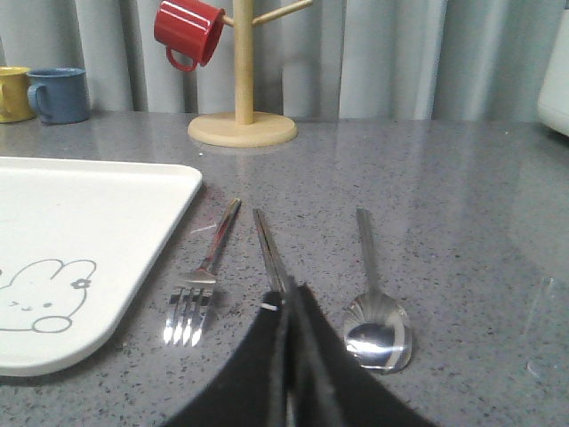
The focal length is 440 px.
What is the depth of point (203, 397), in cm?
6.9
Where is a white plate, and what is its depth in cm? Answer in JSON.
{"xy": [87, 226], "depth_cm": 34.1}
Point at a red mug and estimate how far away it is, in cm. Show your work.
Location: (188, 26)
Endpoints: (155, 22), (216, 44)
Apparent size = √((216 - 155)² + (44 - 22)²) = 65 px
Actual size ≈ 7.6 cm
Distance = focal length × actual size / apparent size = 440 × 7.6 / 65 = 51.4 cm
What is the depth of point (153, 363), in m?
0.217
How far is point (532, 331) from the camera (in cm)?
24.5
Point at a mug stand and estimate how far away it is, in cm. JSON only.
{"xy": [244, 128], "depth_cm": 57.7}
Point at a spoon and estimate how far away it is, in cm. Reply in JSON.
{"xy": [378, 337], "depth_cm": 23.6}
